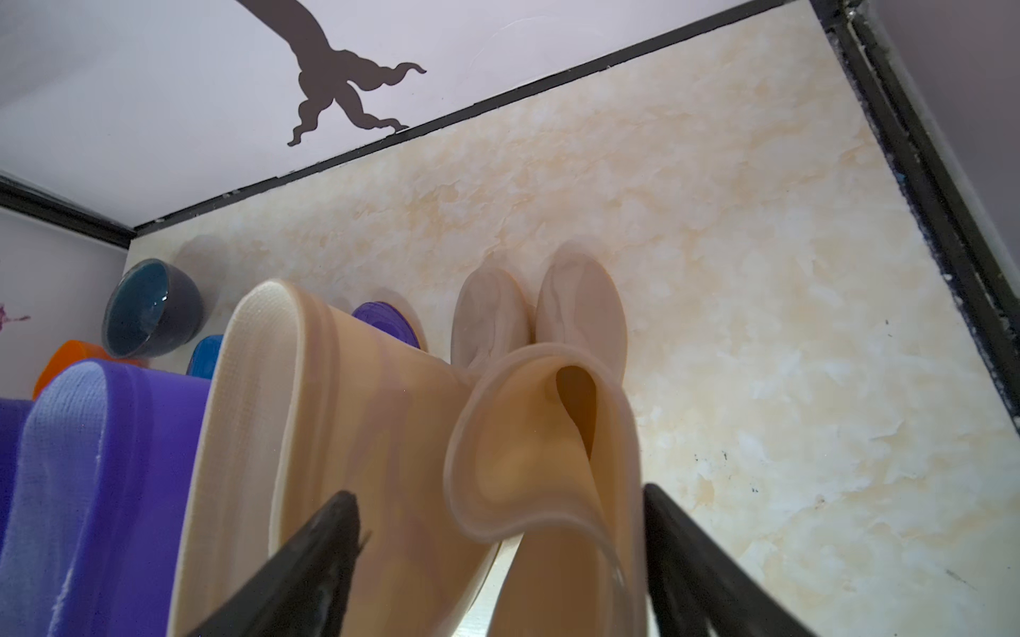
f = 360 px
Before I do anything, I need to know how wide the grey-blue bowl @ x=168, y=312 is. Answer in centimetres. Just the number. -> 14
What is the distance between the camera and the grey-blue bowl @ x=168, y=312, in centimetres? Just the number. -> 50
